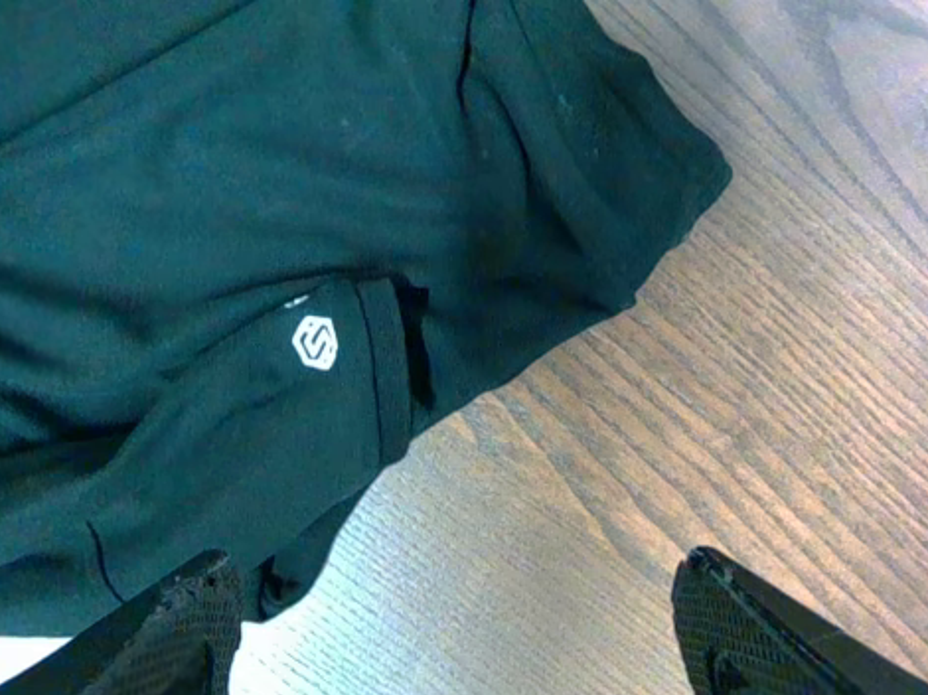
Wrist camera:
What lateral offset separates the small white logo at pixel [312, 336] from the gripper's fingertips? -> 0.053 metres left.
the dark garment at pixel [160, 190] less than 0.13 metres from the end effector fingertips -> No.
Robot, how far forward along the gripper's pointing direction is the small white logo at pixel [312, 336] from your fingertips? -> 0.137 metres.
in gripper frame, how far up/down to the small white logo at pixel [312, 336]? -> 0.022 metres down.
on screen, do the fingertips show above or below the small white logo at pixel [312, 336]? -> Below.
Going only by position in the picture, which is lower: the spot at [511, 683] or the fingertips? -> The spot at [511, 683].
